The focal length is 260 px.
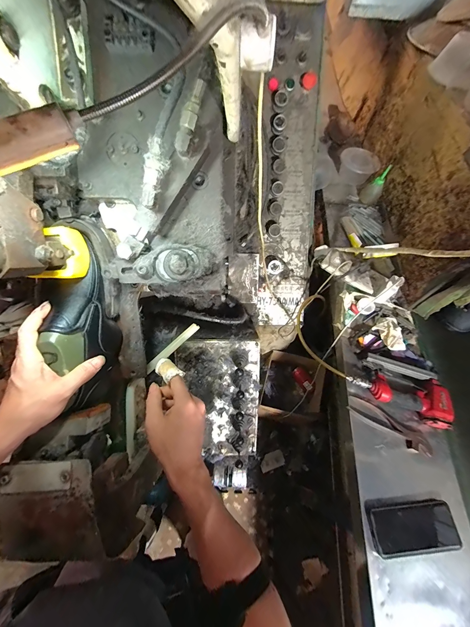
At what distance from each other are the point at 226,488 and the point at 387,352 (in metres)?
0.908

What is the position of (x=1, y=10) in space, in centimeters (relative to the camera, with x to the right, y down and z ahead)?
(-19.5, -25.4, 21.8)

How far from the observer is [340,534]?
0.966 meters

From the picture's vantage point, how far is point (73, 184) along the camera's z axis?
1.097 feet

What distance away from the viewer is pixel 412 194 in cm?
76.5

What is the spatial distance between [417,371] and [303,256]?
45.7 centimetres

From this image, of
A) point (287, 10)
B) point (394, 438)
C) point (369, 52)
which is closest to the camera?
point (394, 438)

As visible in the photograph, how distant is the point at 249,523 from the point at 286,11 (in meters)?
1.723

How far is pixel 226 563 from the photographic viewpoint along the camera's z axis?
0.306 m

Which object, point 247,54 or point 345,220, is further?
point 345,220

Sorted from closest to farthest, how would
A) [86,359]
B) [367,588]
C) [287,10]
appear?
1. [86,359]
2. [367,588]
3. [287,10]

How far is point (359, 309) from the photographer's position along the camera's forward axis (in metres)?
0.723

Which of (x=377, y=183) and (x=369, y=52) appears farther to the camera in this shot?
(x=369, y=52)

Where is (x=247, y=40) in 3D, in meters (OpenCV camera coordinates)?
(0.010, -0.234, 0.222)

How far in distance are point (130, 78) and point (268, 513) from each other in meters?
1.414

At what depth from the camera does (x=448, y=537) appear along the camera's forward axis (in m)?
0.505

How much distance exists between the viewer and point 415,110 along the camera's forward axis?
78.5cm

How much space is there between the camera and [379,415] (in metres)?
0.634

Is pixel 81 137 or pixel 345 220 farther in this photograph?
pixel 345 220

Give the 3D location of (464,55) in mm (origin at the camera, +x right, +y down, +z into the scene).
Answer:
(560, -628, 633)

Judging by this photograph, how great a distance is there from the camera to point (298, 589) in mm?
957

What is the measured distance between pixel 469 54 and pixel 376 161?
1.135 feet

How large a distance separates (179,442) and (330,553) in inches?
40.94
